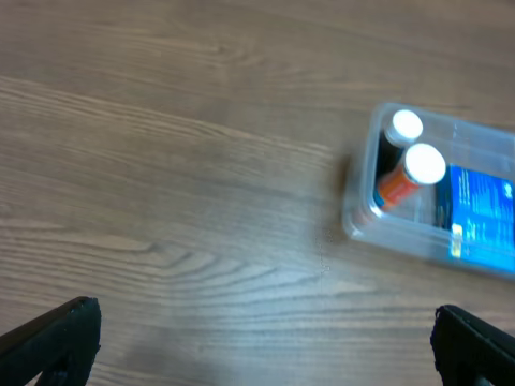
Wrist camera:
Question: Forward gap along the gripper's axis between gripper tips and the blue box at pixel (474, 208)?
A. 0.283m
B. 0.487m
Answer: A

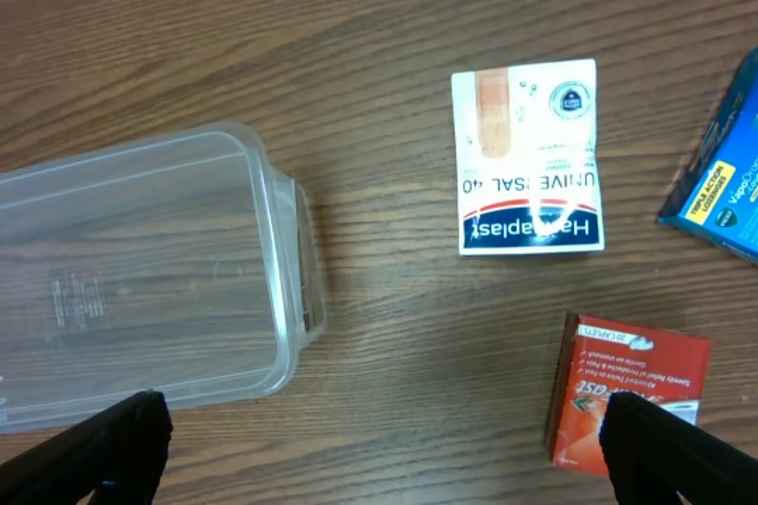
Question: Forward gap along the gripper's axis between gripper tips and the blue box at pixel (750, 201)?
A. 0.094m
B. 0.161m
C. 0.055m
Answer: B

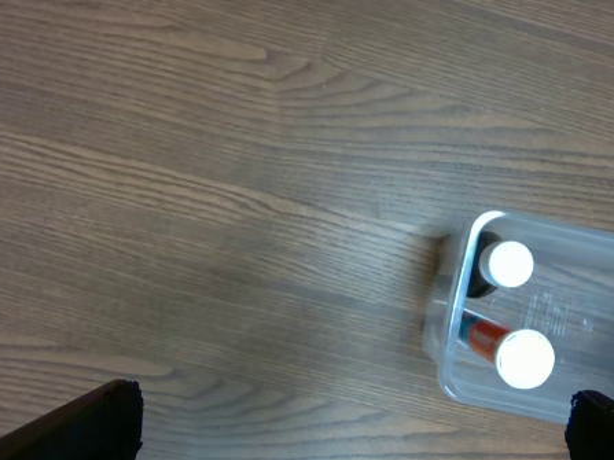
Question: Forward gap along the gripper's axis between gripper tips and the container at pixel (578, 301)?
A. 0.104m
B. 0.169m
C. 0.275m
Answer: C

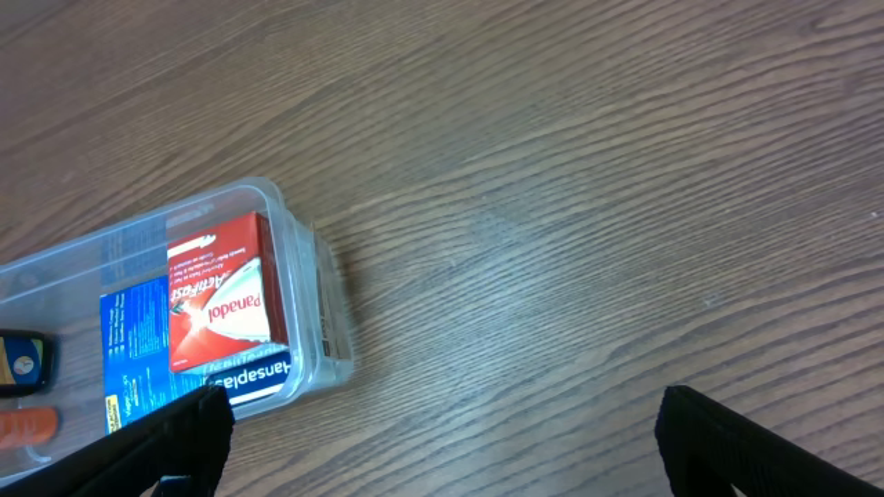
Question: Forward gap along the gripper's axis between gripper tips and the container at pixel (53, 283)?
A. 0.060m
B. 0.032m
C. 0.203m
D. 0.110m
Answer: C

